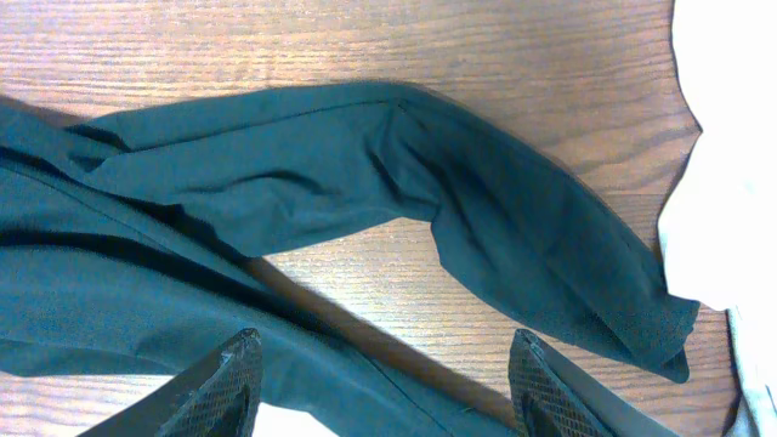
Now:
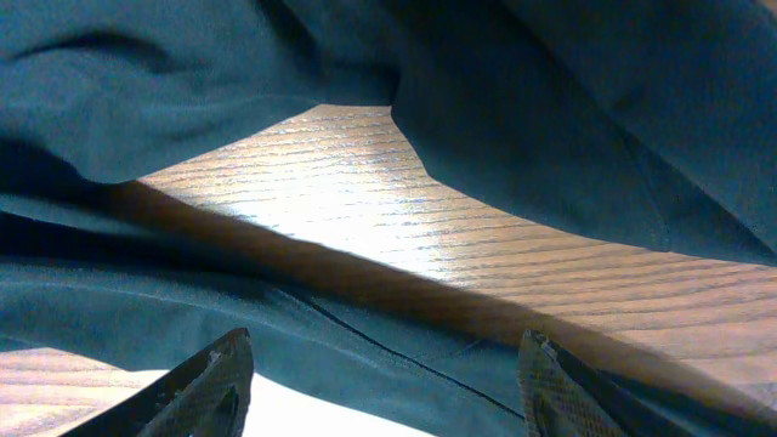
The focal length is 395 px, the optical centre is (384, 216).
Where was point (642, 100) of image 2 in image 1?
[553, 263]
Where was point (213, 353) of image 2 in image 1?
on the gripper
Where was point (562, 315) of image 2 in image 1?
hidden
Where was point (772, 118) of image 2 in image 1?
[623, 279]
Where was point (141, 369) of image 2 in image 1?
hidden
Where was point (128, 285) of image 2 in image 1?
hidden
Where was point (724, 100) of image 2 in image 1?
[596, 266]
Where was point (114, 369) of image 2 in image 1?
hidden
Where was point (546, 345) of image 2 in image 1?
on the gripper
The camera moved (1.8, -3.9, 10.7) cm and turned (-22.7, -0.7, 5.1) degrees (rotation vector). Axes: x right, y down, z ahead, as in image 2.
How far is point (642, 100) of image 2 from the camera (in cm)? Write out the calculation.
Match in image 1: (553, 263)
Lens distortion: small
With the camera's turn undone = (553, 263) rotated by (22.7, 0.7, -5.1) degrees = (562, 87)
Parallax in x = 562 - 642 = -80 px
Pixels from centre = 562 - 384 = 178 px
Depth = (focal length * move right - pixels from centre * move ahead) / parallax = (395 * 1.8 - 178 * 10.7) / (-80) = (711 - 1904.6) / (-80) = -1193.6 / (-80) = 14.9 cm
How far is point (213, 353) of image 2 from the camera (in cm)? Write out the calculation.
Match in image 1: it moves with the camera, so can't triangulate
Depth by eye ~ 7.8 cm
